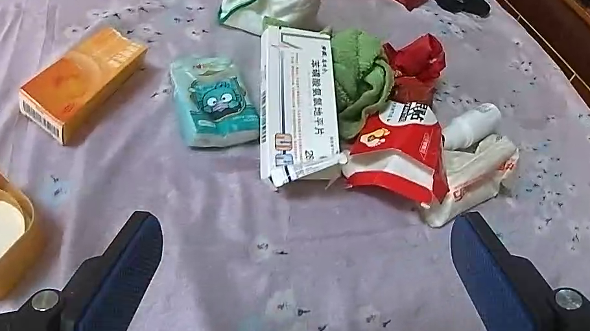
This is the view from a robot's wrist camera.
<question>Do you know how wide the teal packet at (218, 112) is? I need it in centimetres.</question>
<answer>About 5.3 cm across.</answer>
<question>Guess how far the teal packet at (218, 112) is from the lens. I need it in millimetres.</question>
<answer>It's about 278 mm away.</answer>
